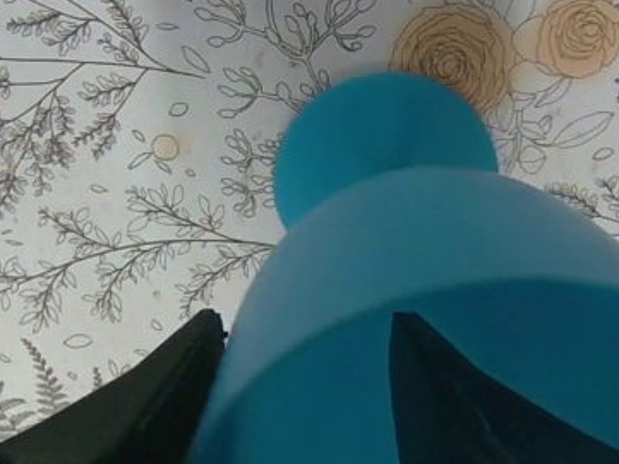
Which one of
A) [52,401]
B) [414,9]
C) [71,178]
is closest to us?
[414,9]

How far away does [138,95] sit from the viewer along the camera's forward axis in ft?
0.794

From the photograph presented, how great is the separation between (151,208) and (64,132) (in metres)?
0.038

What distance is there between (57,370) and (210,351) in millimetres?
173

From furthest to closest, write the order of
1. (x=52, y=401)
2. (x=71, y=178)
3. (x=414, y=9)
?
(x=52, y=401), (x=71, y=178), (x=414, y=9)

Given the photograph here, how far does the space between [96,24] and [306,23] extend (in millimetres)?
66

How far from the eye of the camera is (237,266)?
0.263m

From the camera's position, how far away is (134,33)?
0.235 meters

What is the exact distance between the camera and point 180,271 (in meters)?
0.264

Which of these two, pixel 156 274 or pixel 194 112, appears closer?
pixel 194 112

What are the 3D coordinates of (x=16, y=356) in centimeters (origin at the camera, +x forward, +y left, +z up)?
(27.6, 11.0, -4.7)

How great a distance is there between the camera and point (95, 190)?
0.831ft

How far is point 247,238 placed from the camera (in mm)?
259

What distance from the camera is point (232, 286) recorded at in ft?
0.871

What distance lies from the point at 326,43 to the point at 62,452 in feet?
0.595

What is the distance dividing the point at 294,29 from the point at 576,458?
183mm

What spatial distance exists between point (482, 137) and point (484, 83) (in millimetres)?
18

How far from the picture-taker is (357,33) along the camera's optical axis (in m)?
0.235

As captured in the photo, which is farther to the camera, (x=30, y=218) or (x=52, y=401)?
(x=52, y=401)

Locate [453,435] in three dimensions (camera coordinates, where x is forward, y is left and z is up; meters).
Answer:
(0.086, -0.017, -0.024)

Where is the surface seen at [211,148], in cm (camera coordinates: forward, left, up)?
(24.8, 3.3, 2.8)

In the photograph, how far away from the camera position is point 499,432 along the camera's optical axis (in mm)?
85
